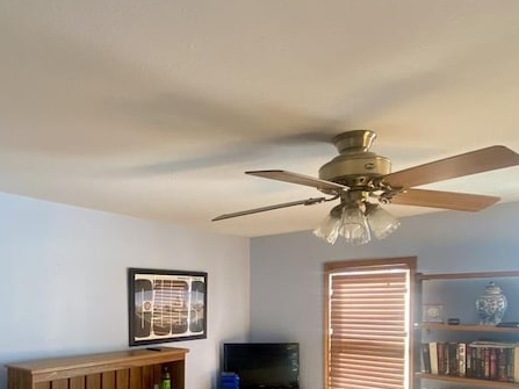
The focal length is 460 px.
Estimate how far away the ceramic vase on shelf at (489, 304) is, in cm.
334.8
